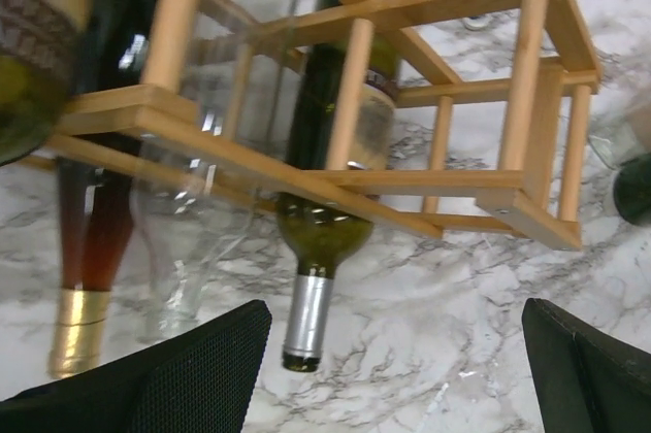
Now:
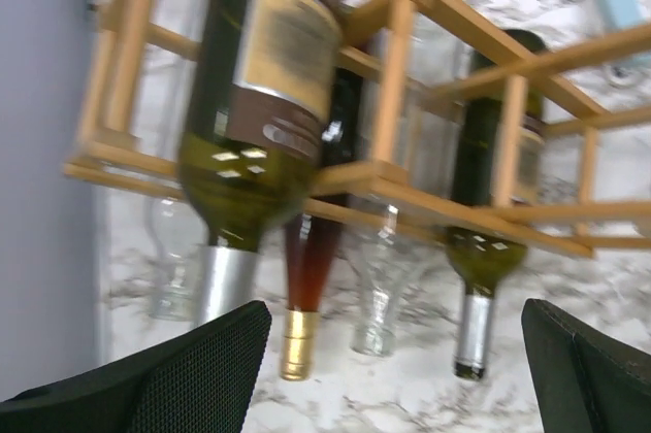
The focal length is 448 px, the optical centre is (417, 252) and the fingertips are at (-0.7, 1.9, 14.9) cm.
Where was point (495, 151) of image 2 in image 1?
[337, 108]
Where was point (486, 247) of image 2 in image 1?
[325, 221]
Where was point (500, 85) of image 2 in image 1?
[345, 30]
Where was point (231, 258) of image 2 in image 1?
out of view
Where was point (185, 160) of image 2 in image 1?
out of view
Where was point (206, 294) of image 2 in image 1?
out of view
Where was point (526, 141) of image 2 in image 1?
[373, 101]
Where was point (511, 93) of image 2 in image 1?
[356, 40]
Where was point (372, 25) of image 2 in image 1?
out of view
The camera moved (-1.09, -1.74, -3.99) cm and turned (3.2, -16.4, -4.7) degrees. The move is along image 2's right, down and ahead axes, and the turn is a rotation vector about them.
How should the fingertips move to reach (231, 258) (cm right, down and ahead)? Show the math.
In image 1: out of view, so can't triangulate
Depth by eye ≈ 23.5 cm
Right of the camera = (x - centre x) · depth / focal length = (231 - 417) · 23.5 / 448 = -9.8 cm
Down from the camera = (y - centre y) · depth / focal length = (258 - 252) · 23.5 / 448 = 0.3 cm
Offset = (right, down, depth) - fingertips = (-9.8, 0.3, 23.5) - (-0.7, 1.9, 14.9) = (-9.1, -1.6, 8.6) cm
If I closed now, would that point be between the fingertips? no
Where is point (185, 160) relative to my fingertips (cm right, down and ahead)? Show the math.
In image 1: out of view, so can't triangulate
Depth by eye ≈ 22.9 cm
Right of the camera ≈ -12.0 cm
Down from the camera ≈ -4.8 cm
Offset = (right, down, depth) - fingertips = (-12.0, -4.8, 22.9) - (-0.7, 1.9, 14.9) = (-11.3, -6.7, 8.0) cm
If I closed now, would that point be between the fingertips? no
